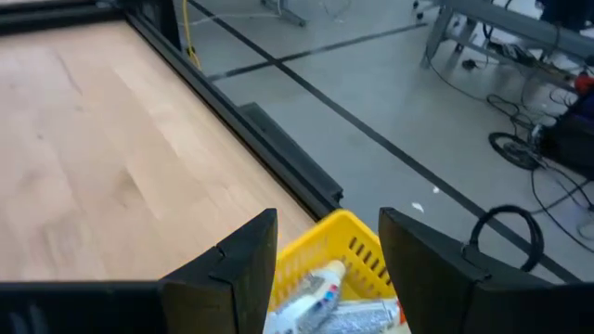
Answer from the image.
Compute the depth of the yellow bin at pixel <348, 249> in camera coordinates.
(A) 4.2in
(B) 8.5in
B
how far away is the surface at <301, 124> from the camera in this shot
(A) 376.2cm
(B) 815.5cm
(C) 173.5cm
C
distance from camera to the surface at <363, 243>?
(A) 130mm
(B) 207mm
B
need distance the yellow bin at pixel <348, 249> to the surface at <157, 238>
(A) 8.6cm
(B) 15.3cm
B
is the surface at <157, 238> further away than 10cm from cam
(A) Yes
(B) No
A
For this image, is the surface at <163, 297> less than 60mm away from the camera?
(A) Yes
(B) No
A
